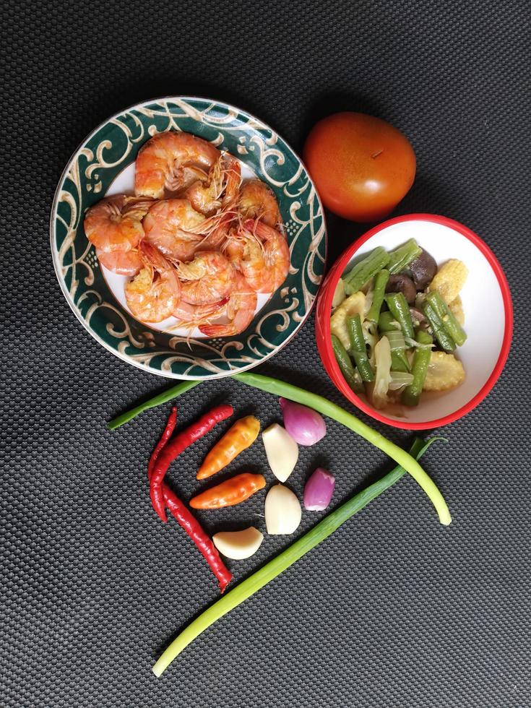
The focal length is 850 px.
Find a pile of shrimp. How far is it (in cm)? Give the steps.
Location: (191, 237)
Endpoints: (135, 165), (253, 313)
Size in the image = √((253 - 135)² + (313 - 165)²) = 189 px
Actual size ≈ 11.9 cm
Distance from the camera = focal length × actual size / size in the image = 850 × 11.9 / 189 = 53.5 cm
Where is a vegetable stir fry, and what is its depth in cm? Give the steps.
Location: (399, 325)
Endpoints: (391, 406), (411, 238)
Size in the image = √((411 - 391)² + (406 - 238)²) = 169 px
Actual size ≈ 10.6 cm
Distance from the camera = focal length × actual size / size in the image = 850 × 10.6 / 169 = 53.3 cm
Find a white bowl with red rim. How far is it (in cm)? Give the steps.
Location: (475, 306)
Endpoints: (424, 214), (447, 422)
Size in the image = √((447 - 424)² + (422 - 214)²) = 209 px
Actual size ≈ 12.9 cm
Distance from the camera = focal length × actual size / size in the image = 850 × 12.9 / 209 = 52.5 cm
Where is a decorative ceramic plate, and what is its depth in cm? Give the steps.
Location: (118, 177)
Endpoints: (122, 114), (250, 368)
Size in the image = √((250 - 122)² + (368 - 114)²) = 284 px
Actual size ≈ 17.8 cm
Distance from the camera = focal length × actual size / size in the image = 850 × 17.8 / 284 = 53.3 cm
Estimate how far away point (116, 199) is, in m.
0.53
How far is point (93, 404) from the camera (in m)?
0.56
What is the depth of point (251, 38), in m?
0.57
